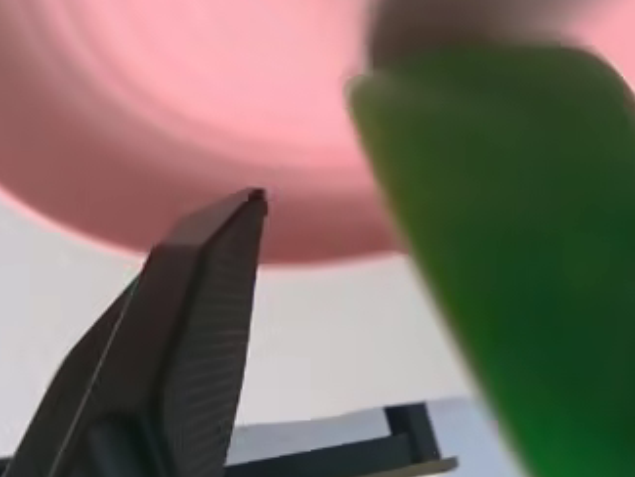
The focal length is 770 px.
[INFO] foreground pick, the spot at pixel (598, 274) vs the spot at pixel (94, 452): The spot at pixel (94, 452)
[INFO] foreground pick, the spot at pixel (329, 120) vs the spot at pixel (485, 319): The spot at pixel (485, 319)
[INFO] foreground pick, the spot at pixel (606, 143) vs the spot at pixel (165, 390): The spot at pixel (165, 390)
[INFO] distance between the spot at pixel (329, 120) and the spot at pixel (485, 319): 8.1 cm
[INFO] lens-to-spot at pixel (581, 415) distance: 10.6 cm
